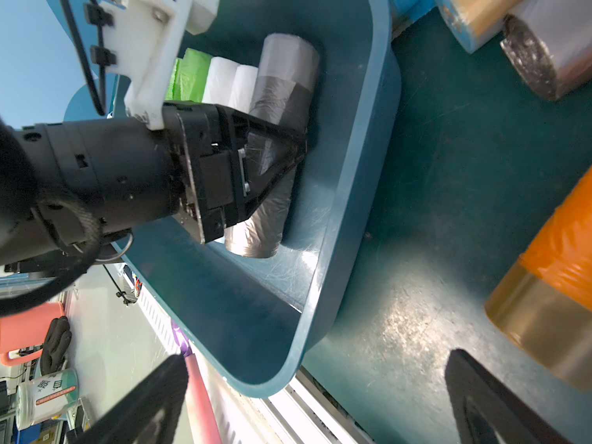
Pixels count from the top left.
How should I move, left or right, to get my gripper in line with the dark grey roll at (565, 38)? right
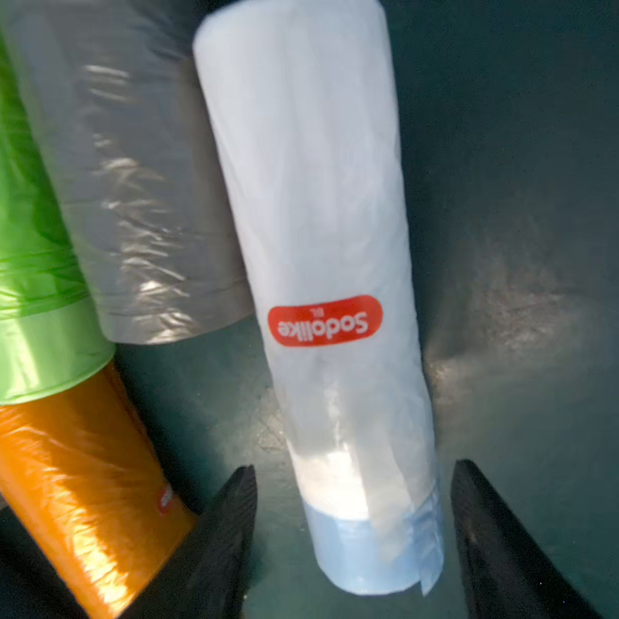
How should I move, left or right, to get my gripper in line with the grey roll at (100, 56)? left
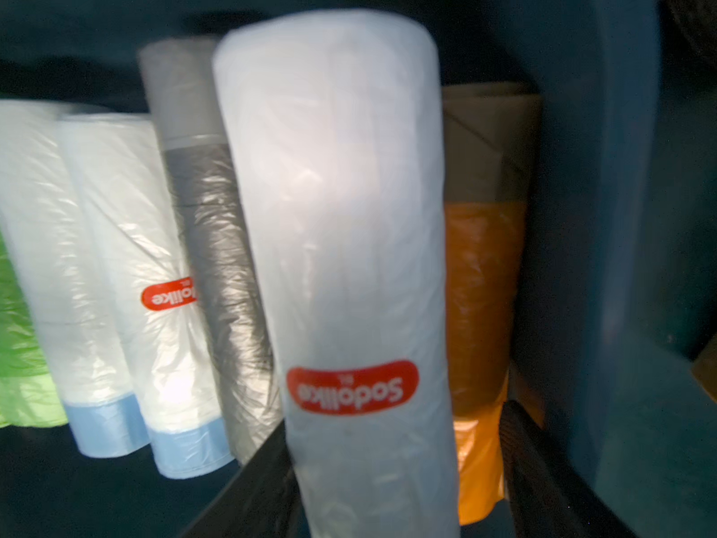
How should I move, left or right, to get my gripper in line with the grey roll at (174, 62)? left
